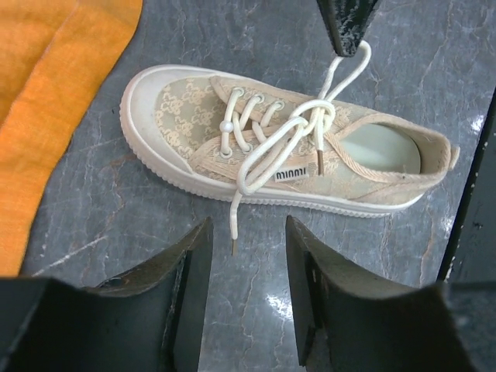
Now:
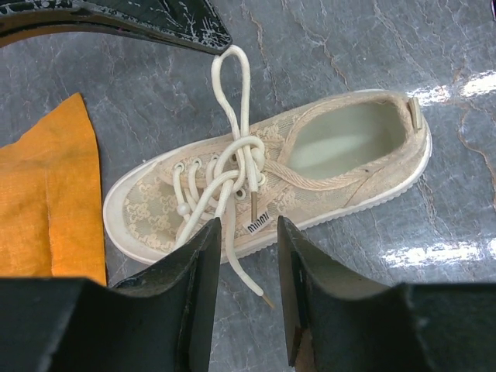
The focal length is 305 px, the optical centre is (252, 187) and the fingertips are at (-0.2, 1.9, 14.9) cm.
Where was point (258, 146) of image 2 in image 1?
[330, 115]
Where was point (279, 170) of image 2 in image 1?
[335, 142]
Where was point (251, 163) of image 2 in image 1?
[321, 124]
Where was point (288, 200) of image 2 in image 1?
[329, 168]
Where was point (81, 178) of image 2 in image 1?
[105, 39]
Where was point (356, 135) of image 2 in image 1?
[381, 155]
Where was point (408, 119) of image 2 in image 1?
[448, 159]
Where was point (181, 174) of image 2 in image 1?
[239, 98]
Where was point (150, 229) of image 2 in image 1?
[175, 126]
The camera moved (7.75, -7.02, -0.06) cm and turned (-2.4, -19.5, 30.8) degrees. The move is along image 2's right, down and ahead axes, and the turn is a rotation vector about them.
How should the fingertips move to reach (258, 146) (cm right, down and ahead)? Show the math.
Match in image 1: (330, 115)
Lens distortion: small
With the camera's turn undone = (330, 115) rotated by (2.4, 19.5, -30.8) degrees = (389, 27)
Shift in x = 389 − 258 = 131 px
Pixels from centre = 389 − 252 = 137 px
Depth = (focal length × move right − pixels from centre × move ahead) / shift = (305 × 7.75 − 137 × (-0.06)) / 131 = (2363.75 − (-8.22)) / 131 = 2371.97 / 131 = 18.1 cm
Right of the camera = (x − centre x) × depth / focal length = (258 − 252) × 18.1 / 305 = 0.4 cm
Down from the camera = (y − centre y) × depth / focal length = (146 − 187) × 18.1 / 305 = -2.4 cm
From the fingertips = (right, down, depth) − fingertips = (0.4, -2.4, 18.1) − (-0.2, 1.9, 14.9) = (0.6, -4.3, 3.2) cm
Would closing now pinch that exact spot? no
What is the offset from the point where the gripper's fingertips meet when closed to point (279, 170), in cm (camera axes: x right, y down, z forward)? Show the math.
Match in image 1: (335, 142)
Lens distortion: small
With the camera's turn undone = (335, 142) rotated by (2.4, 19.5, -30.8) degrees = (412, 49)
Shift in x = 412 − 279 = 133 px
Pixels from centre = 412 − 252 = 160 px
Depth = (focal length × move right − pixels from centre × move ahead) / shift = (305 × 7.75 − 160 × (-0.06)) / 133 = (2363.75 − (-9.6)) / 133 = 2373.35 / 133 = 17.8 cm
Right of the camera = (x − centre x) × depth / focal length = (279 − 252) × 17.8 / 305 = 1.6 cm
Down from the camera = (y − centre y) × depth / focal length = (170 − 187) × 17.8 / 305 = -1.0 cm
From the fingertips = (right, down, depth) − fingertips = (1.6, -1.0, 17.8) − (-0.2, 1.9, 14.9) = (1.8, -2.9, 2.9) cm
Would closing now pinch that exact spot? no
